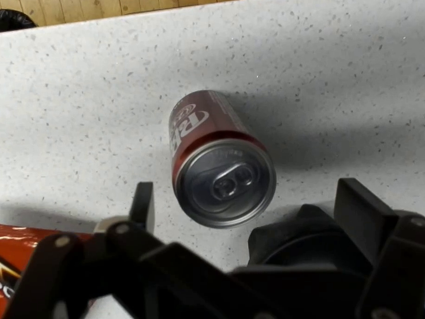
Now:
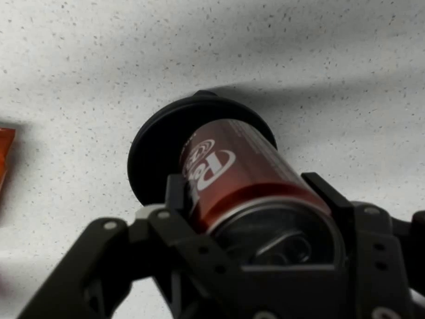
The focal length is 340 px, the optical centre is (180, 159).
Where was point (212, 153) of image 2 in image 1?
moved
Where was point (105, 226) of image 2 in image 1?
on the gripper
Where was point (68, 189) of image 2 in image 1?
hidden
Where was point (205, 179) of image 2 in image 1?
moved
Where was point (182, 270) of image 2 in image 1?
on the gripper
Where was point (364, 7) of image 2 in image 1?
out of view
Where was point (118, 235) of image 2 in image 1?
on the gripper
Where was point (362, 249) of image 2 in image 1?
on the gripper
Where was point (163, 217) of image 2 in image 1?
on the gripper
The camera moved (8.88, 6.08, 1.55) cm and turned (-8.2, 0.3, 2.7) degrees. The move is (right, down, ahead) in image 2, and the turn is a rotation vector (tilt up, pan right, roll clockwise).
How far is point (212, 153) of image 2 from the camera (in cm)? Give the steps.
Match in image 1: it moved, so can't triangulate
Depth by eye ≈ 15.0 cm
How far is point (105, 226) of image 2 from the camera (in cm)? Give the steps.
Match in image 1: it moves with the camera, so can't triangulate
Depth by eye ≈ 11.5 cm
